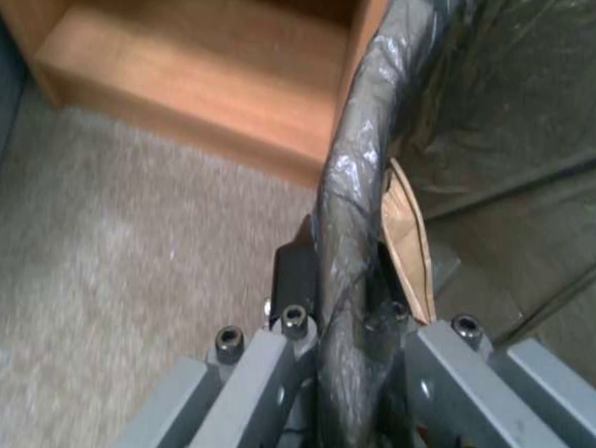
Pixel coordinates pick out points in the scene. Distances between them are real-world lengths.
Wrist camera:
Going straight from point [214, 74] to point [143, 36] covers 3.9 in.
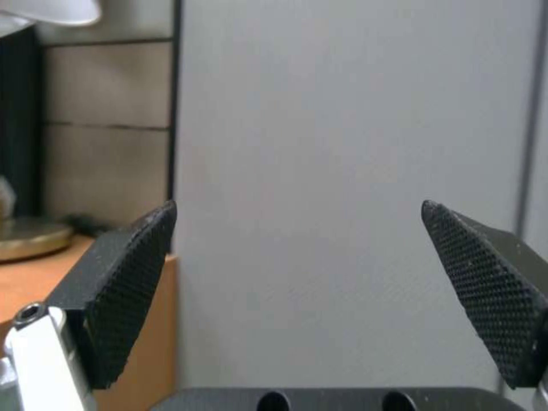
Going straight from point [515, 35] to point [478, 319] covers 12.8 in.
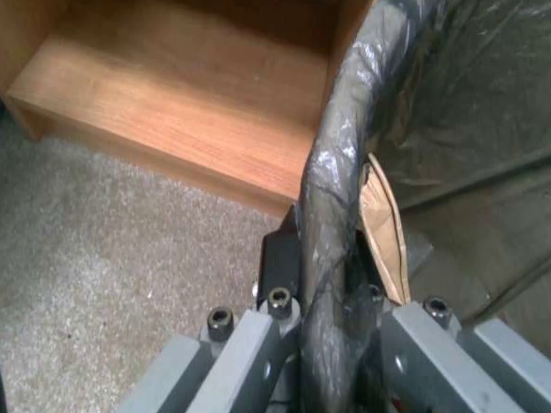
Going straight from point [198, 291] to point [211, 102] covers 7.1 in.
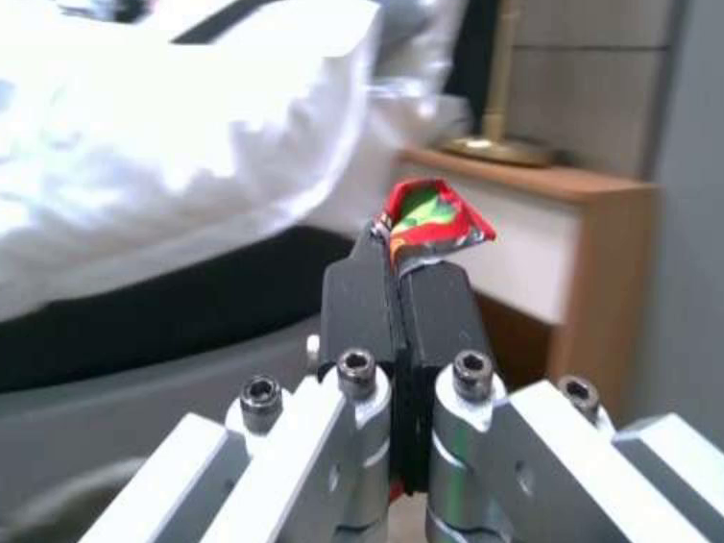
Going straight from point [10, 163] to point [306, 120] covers 14.8 in.
